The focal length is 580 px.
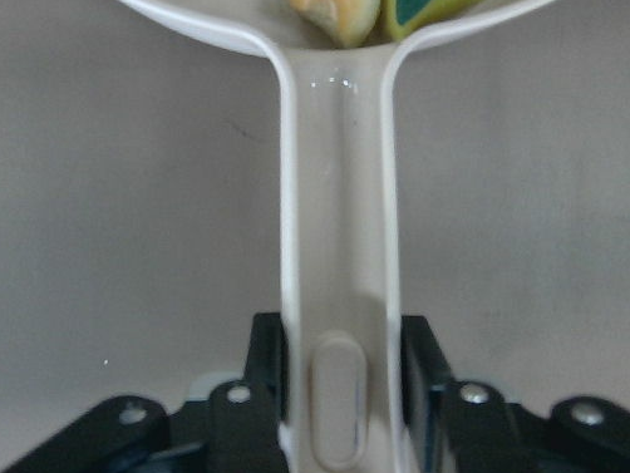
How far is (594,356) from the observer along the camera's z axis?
246 millimetres

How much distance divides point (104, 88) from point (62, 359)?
0.106m

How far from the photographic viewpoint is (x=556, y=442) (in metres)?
0.107

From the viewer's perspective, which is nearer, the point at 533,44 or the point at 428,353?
the point at 428,353

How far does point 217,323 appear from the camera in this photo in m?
0.226

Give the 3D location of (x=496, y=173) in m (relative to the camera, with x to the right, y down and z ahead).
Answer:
(0.075, -0.026, 0.241)

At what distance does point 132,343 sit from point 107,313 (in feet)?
0.050

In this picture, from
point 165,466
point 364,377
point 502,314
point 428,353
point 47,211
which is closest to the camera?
point 165,466

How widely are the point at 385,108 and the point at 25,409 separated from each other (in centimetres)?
17.7

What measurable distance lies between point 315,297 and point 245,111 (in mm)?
101

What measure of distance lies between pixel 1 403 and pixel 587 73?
0.271 metres

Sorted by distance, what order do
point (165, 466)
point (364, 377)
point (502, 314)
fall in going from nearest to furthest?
point (165, 466)
point (364, 377)
point (502, 314)

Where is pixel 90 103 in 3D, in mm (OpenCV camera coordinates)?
(-86, -51, 219)

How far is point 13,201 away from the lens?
0.215m

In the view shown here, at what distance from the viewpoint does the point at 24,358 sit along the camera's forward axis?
220 millimetres

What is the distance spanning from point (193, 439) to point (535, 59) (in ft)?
0.691

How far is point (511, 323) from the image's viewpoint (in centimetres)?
24.2

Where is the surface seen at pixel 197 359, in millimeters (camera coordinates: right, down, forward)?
(-46, 48, 226)

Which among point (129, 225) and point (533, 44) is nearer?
point (129, 225)

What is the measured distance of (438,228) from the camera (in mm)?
239

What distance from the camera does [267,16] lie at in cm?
21.1

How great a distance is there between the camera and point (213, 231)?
8.90 inches

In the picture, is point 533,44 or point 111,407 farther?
point 533,44
